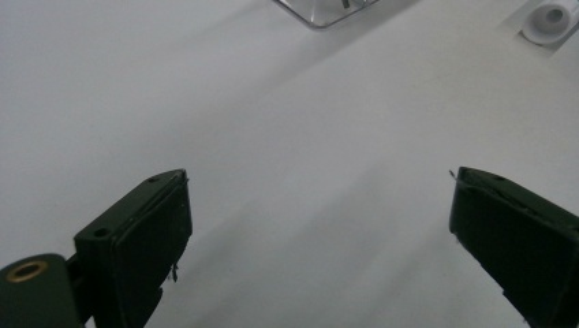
What is the true 3D distance from the spot at <150, 193> to the spot at <451, 149>? Report lengths in inches. Tell me briefly.
It's about 5.4 inches.
What's the distance from my viewpoint to the spot at <94, 215>? Report lengths in inches. Tell me briefly.
It's roughly 4.8 inches from the lens.
Relative to the camera, is the spot at <150, 193> farther off than the spot at <451, 149>?
No
